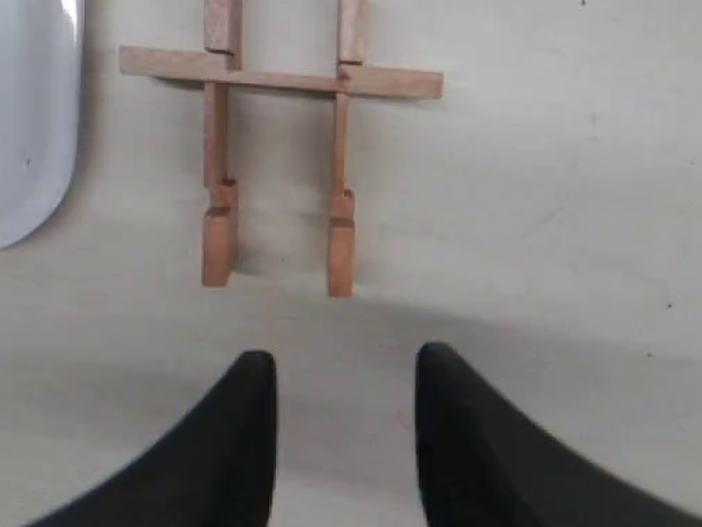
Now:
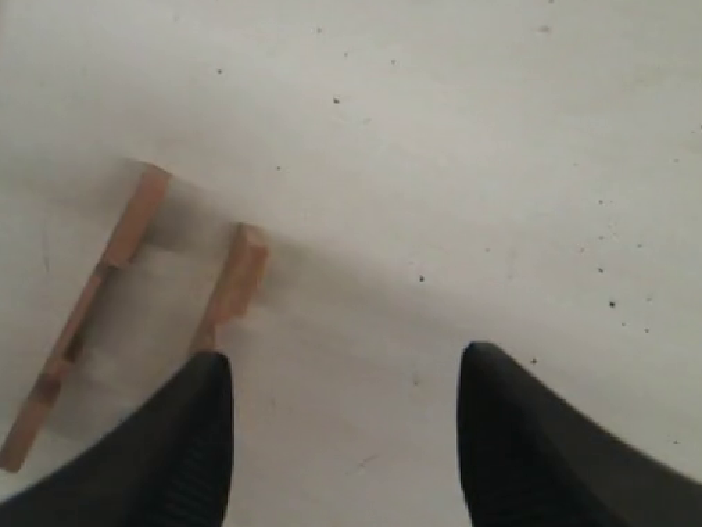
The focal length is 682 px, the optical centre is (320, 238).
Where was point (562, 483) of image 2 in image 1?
on the gripper
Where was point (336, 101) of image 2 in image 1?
out of view
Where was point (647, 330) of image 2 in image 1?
out of view
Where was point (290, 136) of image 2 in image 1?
out of view
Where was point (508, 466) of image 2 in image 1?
on the gripper
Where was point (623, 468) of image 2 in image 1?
on the gripper
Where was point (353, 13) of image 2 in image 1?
out of view
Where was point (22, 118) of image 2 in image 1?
out of view
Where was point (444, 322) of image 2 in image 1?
[618, 44]
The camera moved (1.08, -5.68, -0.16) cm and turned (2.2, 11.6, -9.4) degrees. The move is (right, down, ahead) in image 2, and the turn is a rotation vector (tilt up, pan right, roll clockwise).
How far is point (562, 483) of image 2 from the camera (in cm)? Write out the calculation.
In image 1: it moves with the camera, so can't triangulate
Depth by eye ≈ 7.4 cm
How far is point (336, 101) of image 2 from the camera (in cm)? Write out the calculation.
In image 1: out of view, so can't triangulate
Depth by eye ≈ 17.9 cm
